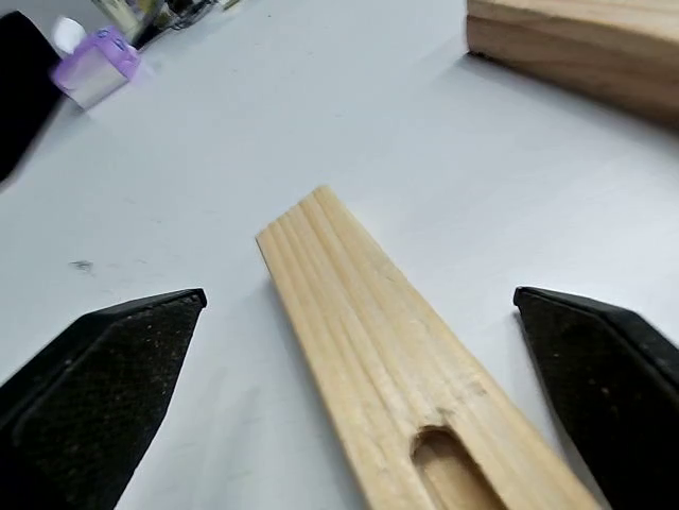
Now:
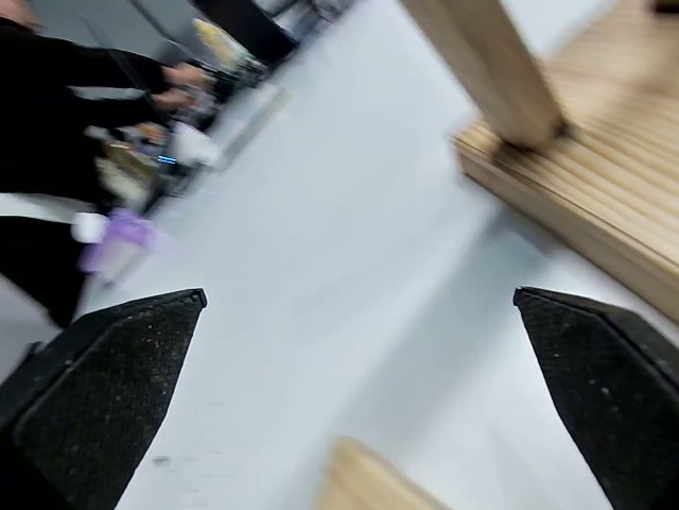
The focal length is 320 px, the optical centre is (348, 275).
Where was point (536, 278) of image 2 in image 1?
[533, 112]
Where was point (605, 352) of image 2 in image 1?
on the gripper
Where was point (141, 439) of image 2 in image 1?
on the gripper
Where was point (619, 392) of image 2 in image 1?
on the gripper
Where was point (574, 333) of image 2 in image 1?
on the gripper
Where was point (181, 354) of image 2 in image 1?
on the gripper
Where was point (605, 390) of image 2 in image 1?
on the gripper
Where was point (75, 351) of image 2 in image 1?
on the gripper
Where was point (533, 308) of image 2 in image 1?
on the gripper
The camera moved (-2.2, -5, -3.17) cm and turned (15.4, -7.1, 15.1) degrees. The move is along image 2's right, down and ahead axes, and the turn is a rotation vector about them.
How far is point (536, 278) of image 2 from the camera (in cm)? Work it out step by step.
In image 1: (533, 112)
Lens distortion: small
Corrected for the turn = (533, 112) rotated by (-15.4, 7.1, -15.1) degrees = (527, 157)
Parallax in y = 157 - 278 = -121 px
Pixels from centre = 157 - 275 = -118 px
Depth = (focal length × move down - pixels from centre × move ahead) / parallax = (320 × (-5) - (-118) × (-3.17)) / (-121) = (-1600 - 374.06) / (-121) = -1974.06 / (-121) = 16.3 cm
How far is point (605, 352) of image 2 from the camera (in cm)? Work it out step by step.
In image 1: it moves with the camera, so can't triangulate
Estimated depth ≈ 6.3 cm
